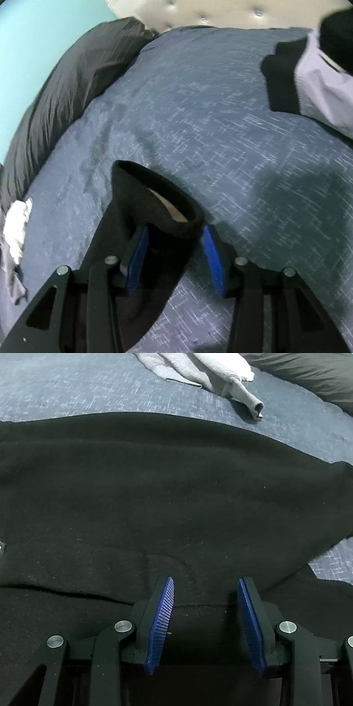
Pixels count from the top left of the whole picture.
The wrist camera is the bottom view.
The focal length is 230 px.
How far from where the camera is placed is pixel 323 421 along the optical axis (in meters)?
0.49

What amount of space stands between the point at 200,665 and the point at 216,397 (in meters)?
0.39

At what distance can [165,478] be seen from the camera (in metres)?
0.18

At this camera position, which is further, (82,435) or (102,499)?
(82,435)

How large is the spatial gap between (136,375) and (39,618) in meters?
0.39

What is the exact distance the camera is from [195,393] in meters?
0.34

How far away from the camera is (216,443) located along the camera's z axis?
21.8cm

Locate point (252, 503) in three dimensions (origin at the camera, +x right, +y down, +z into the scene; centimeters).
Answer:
(6.4, -2.2, 18.9)

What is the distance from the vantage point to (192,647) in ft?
0.39

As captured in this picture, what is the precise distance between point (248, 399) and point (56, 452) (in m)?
0.29

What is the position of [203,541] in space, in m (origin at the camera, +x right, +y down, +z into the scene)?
(0.019, 0.009, 0.164)

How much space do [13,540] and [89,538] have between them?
0.06 m

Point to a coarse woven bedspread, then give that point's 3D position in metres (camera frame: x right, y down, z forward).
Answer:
(51,375), at (-0.223, -0.254, 0.288)

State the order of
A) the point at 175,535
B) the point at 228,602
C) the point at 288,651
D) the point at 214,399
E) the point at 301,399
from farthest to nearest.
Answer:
the point at 301,399 → the point at 214,399 → the point at 175,535 → the point at 228,602 → the point at 288,651

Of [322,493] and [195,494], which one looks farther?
[322,493]

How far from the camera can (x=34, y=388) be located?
0.26 metres

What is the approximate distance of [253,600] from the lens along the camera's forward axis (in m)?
0.09

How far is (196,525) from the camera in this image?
6.63 inches
